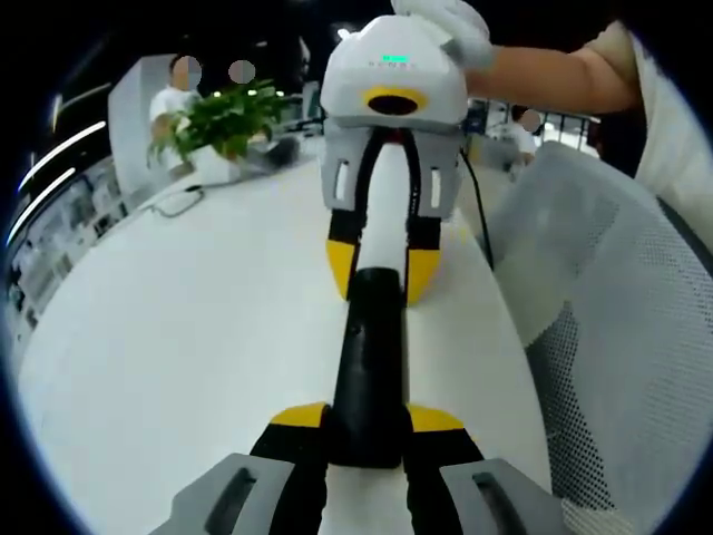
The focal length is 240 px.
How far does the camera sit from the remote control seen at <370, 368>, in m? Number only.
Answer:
0.129
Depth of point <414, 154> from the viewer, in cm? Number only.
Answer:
14.0
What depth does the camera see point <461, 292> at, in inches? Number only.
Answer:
8.2
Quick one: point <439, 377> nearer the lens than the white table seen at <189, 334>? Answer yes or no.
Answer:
yes
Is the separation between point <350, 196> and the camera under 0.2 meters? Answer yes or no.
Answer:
yes
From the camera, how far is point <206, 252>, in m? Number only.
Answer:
0.273
